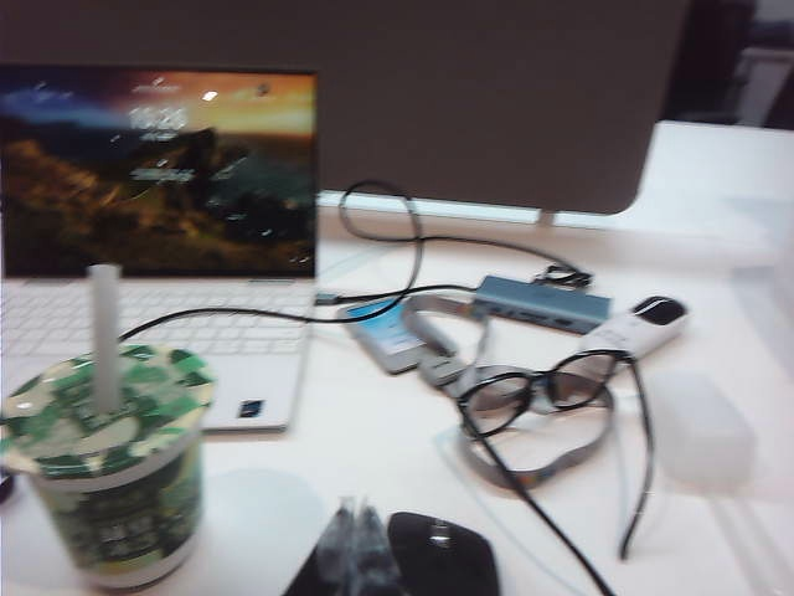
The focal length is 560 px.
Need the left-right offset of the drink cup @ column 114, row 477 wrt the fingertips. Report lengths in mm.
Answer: 105 millimetres to the left
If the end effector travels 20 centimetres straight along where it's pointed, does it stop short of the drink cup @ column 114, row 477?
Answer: No
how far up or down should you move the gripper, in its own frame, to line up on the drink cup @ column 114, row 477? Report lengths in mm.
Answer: 93 millimetres down
